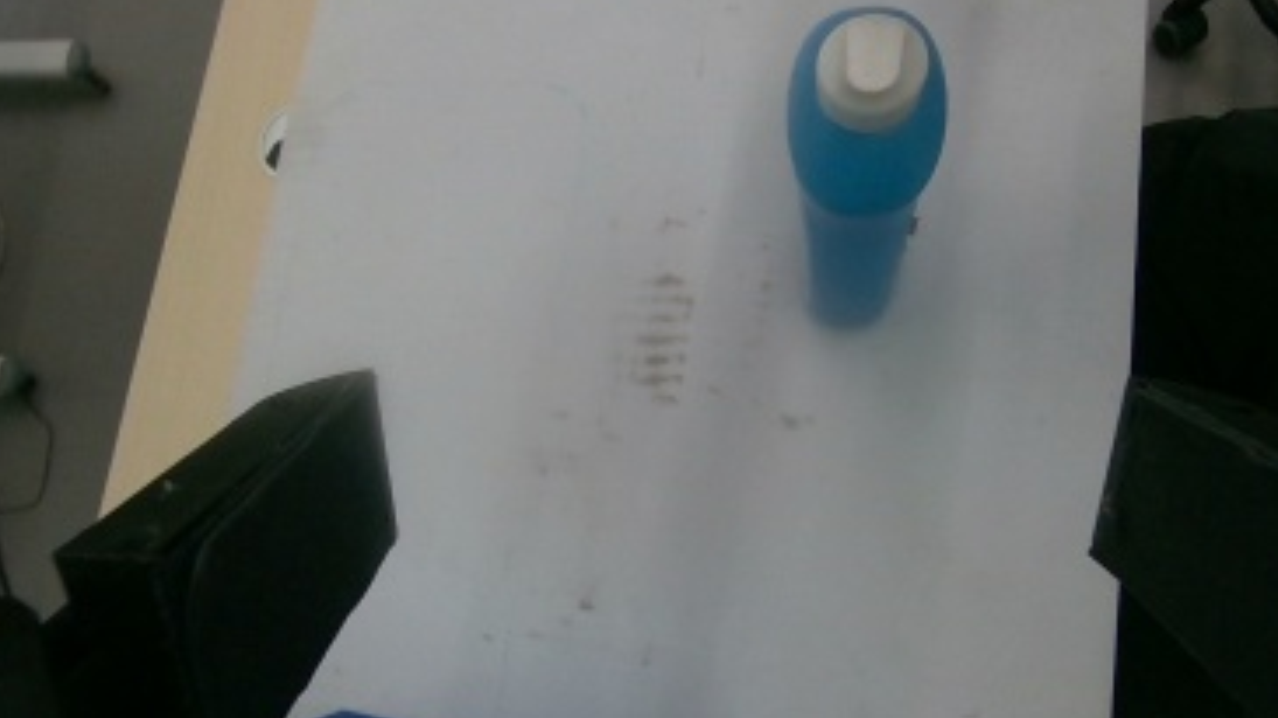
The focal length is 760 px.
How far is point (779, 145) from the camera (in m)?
0.427
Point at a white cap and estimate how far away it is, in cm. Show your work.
Pixel: (873, 50)
Edge pixels: (873, 15), (873, 131)
Apparent span = 131 - 15 = 116 px
True span ≈ 3.3 cm
Distance = focal length · true span / apparent span = 760 · 3.3 / 116 = 21.6 cm
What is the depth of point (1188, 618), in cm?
7.7
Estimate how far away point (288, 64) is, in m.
0.518
